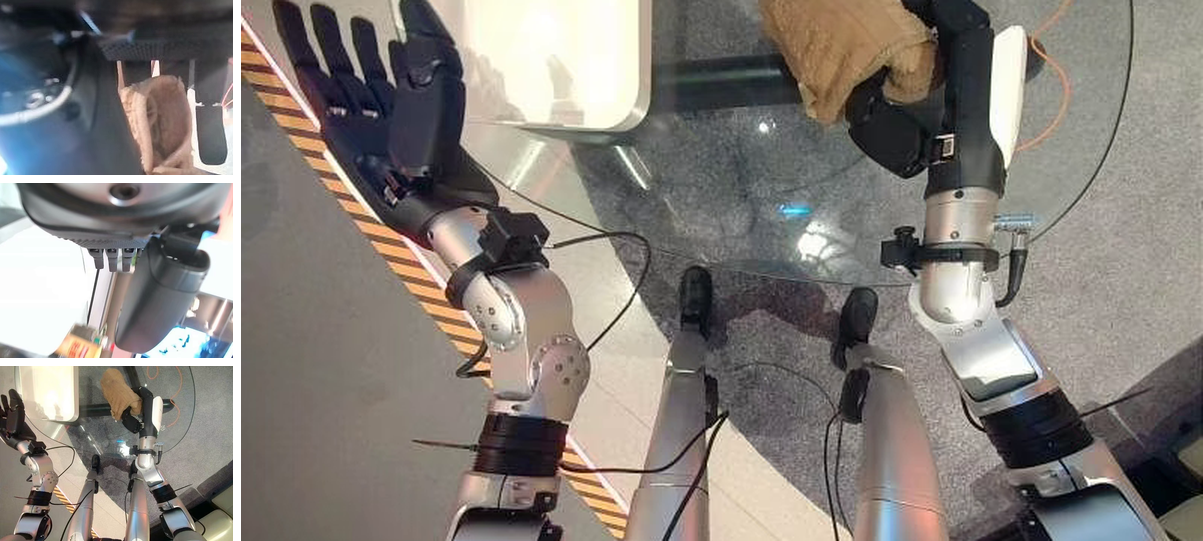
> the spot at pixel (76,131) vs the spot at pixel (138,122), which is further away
spot at pixel (138,122)
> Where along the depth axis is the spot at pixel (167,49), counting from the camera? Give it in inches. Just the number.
2.7
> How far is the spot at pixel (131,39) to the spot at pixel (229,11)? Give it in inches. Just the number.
0.9
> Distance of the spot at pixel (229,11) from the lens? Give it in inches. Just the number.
2.1
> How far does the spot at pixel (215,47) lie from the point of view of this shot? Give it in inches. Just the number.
2.5
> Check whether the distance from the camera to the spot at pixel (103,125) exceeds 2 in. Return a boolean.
true
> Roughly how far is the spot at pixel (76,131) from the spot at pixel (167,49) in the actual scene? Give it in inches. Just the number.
1.3
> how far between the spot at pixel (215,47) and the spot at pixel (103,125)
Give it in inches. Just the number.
1.5
